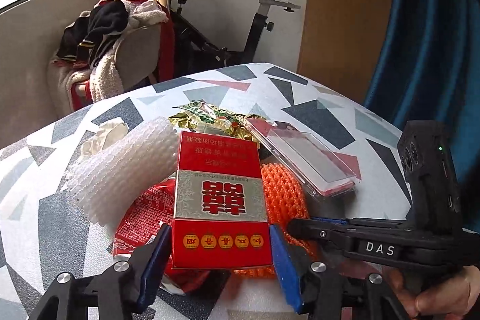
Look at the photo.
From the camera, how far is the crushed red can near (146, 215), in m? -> 0.185 m
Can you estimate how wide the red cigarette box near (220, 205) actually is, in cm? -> 5.3 cm
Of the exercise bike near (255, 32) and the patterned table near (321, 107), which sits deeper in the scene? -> the exercise bike
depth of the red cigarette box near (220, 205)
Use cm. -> 11.5 cm
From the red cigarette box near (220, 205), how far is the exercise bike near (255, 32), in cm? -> 105.6 cm
